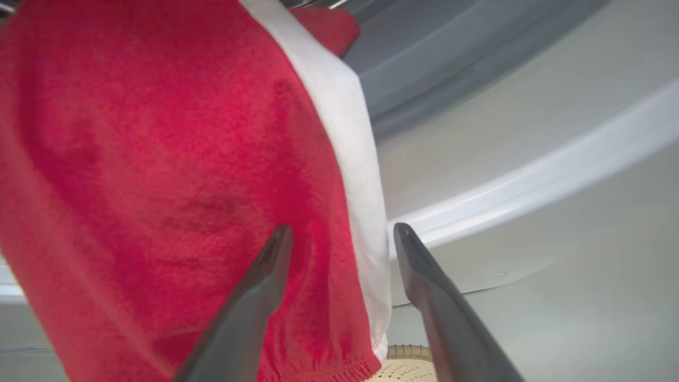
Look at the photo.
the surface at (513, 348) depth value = 13.2 inches
